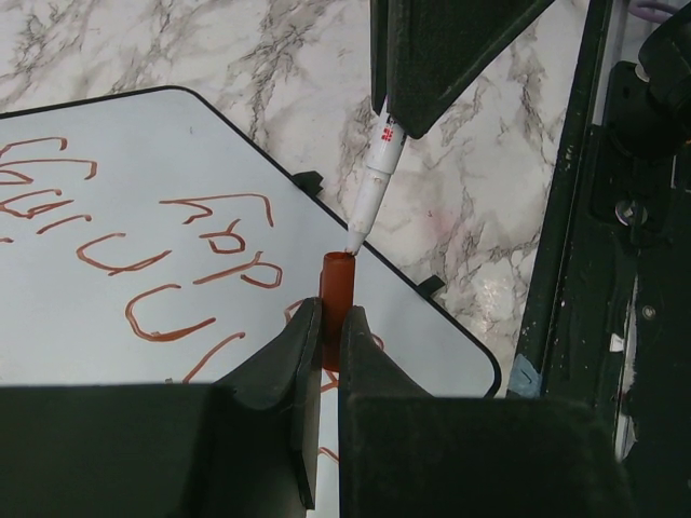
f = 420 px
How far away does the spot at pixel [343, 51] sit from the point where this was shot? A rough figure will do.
about 48 centimetres

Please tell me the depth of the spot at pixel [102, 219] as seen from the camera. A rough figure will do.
about 30 centimetres

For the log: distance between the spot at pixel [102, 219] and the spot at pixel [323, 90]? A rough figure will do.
about 27 centimetres

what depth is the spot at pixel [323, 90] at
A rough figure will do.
about 46 centimetres

